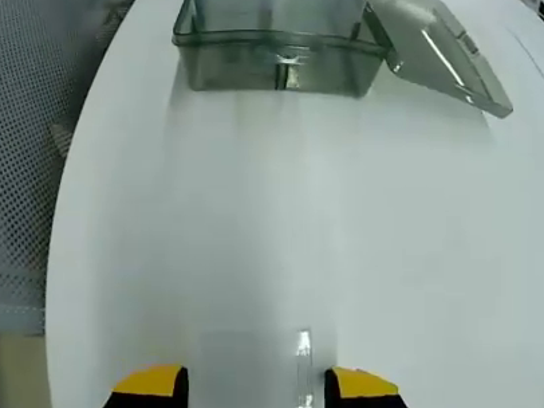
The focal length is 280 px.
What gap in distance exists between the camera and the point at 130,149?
14.9cm

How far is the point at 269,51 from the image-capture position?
134mm

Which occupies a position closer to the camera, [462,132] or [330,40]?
[330,40]

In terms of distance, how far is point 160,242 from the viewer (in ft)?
0.427

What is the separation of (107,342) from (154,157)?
4.00 inches

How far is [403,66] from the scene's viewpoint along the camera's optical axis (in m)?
0.137

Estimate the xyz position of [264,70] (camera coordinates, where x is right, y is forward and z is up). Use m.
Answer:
(-0.003, 0.149, 0.076)

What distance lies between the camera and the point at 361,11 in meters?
0.157

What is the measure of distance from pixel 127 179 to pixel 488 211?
0.225 meters

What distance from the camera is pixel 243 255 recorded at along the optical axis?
0.131m

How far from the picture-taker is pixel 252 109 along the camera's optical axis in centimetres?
16.2

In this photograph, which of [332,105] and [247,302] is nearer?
[247,302]

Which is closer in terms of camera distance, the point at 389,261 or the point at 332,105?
the point at 389,261

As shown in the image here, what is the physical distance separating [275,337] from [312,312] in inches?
0.83

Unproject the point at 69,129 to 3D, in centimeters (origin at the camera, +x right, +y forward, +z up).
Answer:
(-14.3, 16.1, 5.9)

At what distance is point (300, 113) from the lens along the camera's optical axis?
0.163 meters

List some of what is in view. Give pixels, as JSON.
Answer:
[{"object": "small clear divider", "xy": [298, 377]}, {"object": "box", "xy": [275, 28]}]

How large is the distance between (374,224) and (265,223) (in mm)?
56
